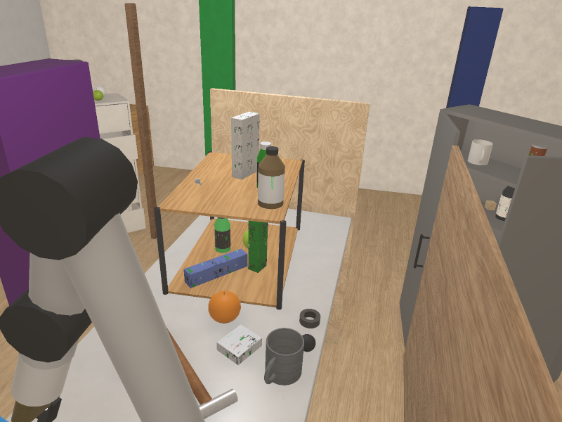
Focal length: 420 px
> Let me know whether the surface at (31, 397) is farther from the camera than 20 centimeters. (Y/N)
Y
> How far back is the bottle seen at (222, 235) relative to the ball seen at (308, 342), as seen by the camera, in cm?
34.1 centimeters
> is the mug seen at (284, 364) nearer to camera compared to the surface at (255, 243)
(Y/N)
Y
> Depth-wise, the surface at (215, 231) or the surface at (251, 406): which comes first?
The surface at (251, 406)
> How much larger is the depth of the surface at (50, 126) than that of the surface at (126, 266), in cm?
132.5 centimeters
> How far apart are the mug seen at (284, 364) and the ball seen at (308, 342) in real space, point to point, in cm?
11.1 centimeters
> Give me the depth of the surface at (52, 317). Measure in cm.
48.8 centimeters
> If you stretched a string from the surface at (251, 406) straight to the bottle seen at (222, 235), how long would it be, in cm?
57.0 centimeters
